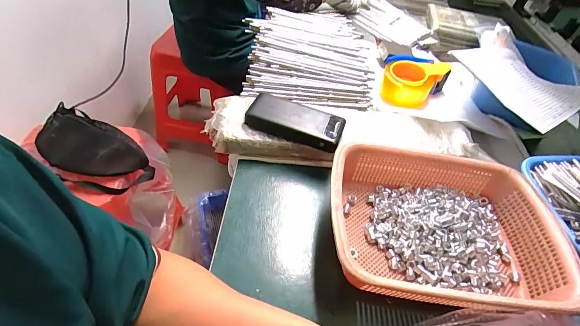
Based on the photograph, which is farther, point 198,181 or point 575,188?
point 198,181

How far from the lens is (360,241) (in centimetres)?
43.4

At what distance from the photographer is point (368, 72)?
643 millimetres

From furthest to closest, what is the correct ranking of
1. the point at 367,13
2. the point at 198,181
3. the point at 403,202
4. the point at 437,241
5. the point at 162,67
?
the point at 198,181, the point at 162,67, the point at 367,13, the point at 403,202, the point at 437,241

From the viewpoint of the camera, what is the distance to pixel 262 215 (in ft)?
1.469

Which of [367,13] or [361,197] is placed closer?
[361,197]

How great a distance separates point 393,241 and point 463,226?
0.103 m

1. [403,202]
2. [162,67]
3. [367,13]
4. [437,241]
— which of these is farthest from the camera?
[162,67]

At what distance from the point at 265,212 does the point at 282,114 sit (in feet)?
0.524

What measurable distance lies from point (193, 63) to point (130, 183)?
1.648ft

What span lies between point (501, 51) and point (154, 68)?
1.121 meters

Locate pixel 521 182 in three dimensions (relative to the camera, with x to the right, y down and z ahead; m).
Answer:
(0.332, 0.028, 0.454)

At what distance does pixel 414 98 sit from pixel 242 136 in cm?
37.7

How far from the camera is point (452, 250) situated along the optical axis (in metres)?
0.415

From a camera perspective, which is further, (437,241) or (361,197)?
(361,197)

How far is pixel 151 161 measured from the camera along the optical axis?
2.799 ft

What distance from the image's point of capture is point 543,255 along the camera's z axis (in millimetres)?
408

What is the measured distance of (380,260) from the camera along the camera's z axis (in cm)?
42.0

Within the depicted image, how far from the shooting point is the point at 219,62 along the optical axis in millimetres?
1050

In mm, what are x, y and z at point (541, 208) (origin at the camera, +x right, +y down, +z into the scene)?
(339, 61, 428)

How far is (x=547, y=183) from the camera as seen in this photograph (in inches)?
18.19

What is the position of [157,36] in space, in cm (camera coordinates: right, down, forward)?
(-45.3, -43.2, 108.2)

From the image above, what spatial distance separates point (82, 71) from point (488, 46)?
1.152 m
